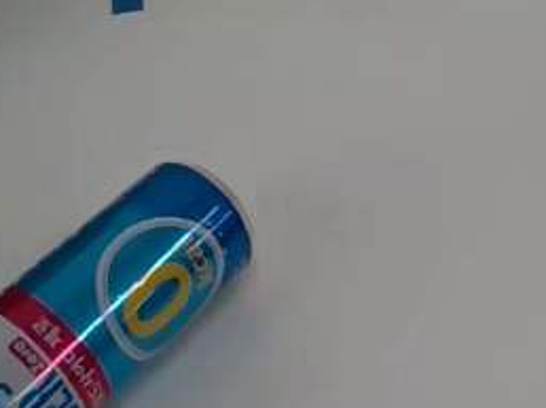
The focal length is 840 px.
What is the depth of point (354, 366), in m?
0.304
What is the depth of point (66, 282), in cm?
27.0
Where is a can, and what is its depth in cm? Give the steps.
Pixel: (66, 335)
Endpoints: (23, 275), (121, 391)
Apparent size = √((121 − 23)² + (391 − 275)²) = 152 px
Physical size ≈ 5.0 cm
Distance from the camera = focal length × physical size ÷ apparent size = 840 × 5.0 ÷ 152 = 27.6 cm
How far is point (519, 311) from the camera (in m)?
0.317
